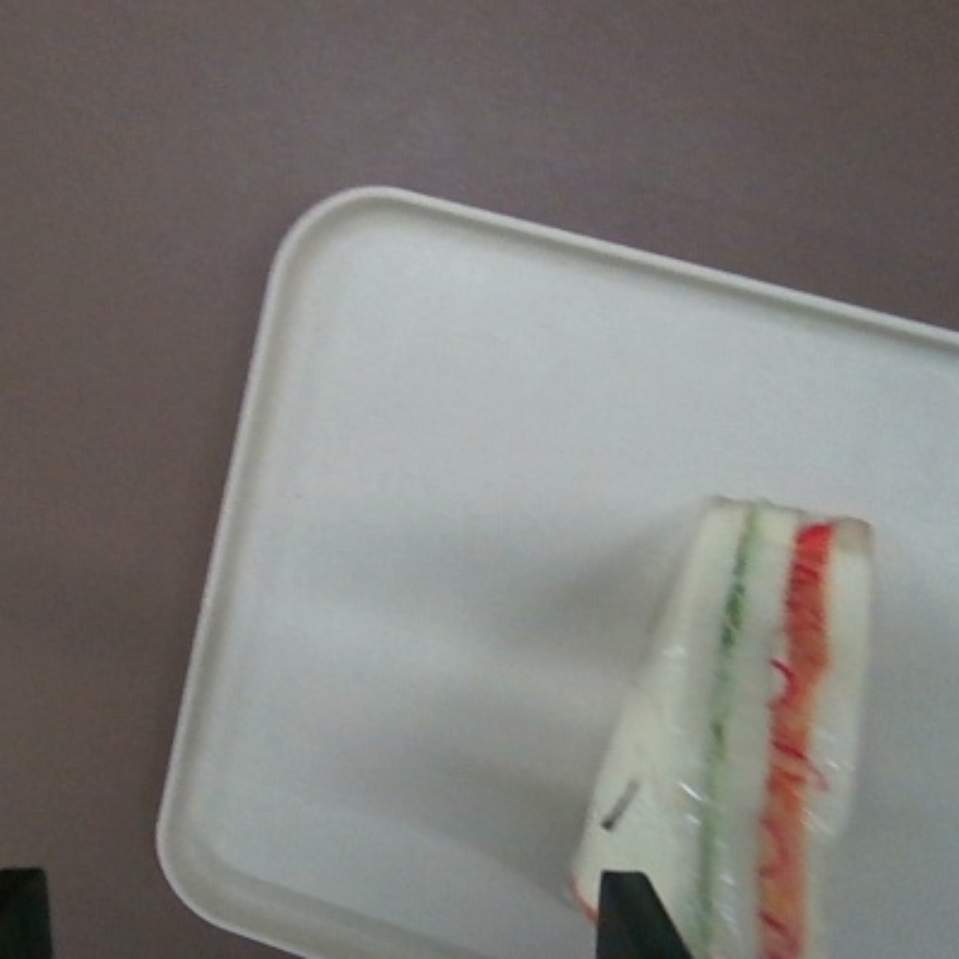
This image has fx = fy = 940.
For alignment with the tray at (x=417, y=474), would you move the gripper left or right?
Aligning the TCP with the tray requires a shift to the right.
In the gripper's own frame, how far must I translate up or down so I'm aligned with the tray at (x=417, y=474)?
The up/down move of the end effector in its own frame that lines it up with the tray at (x=417, y=474) is 6.3cm up.
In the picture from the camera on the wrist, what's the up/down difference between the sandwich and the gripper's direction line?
In the eye-in-hand camera, the up/down gap between the gripper's aim and the sandwich is 0.5cm up.
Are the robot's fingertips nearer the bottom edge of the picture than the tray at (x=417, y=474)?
Yes.
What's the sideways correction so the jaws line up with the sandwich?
The left/right displacement of the sandwich relative to the tool tip is 9.9cm to the right.
